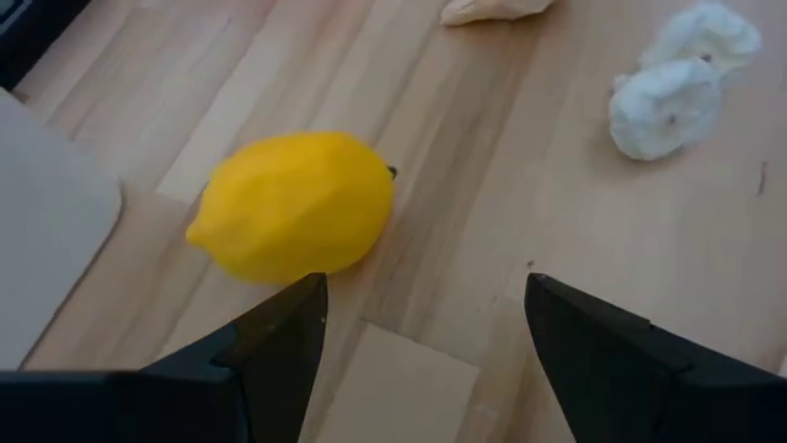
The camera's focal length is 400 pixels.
What's the image-vertical offset of the yellow lemon from the gripper's line in the wrist camera (cm)?
up 1.5
How far do I shift left or right to line up with the yellow lemon (cm)?
left 4.3
How far ahead along the tool axis is the yellow lemon from the TCP (cm)? Number only.
2.0
